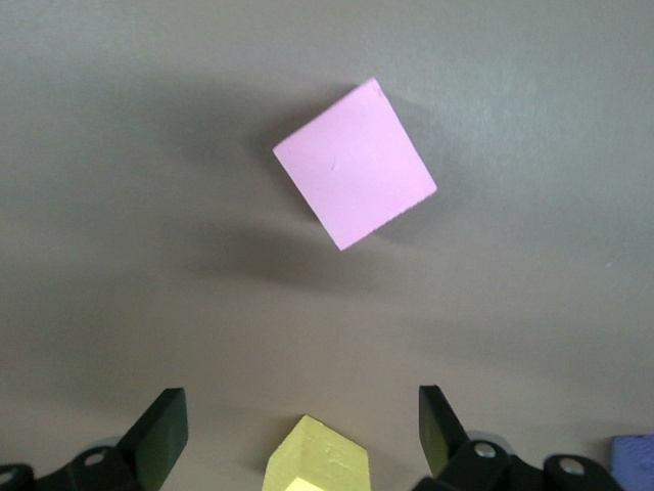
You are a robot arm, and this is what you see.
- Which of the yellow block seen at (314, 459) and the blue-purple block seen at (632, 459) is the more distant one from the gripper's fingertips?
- The blue-purple block
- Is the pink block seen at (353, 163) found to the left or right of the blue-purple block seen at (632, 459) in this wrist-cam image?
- Left
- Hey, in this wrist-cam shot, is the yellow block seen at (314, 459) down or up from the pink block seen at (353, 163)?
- Down
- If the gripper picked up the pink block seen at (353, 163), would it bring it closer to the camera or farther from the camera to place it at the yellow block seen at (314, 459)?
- Farther
